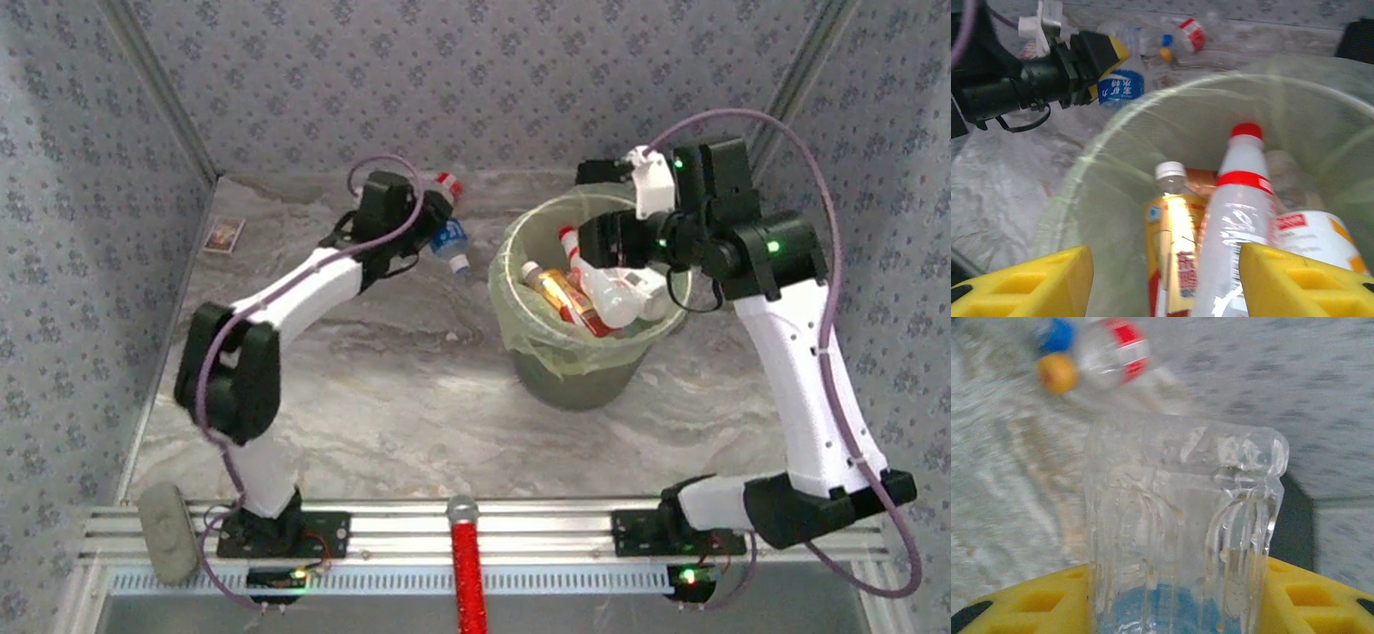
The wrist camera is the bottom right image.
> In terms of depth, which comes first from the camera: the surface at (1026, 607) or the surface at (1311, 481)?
the surface at (1026, 607)
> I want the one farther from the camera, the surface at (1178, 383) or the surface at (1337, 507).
the surface at (1337, 507)
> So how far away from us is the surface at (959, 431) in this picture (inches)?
approximately 7.5 inches
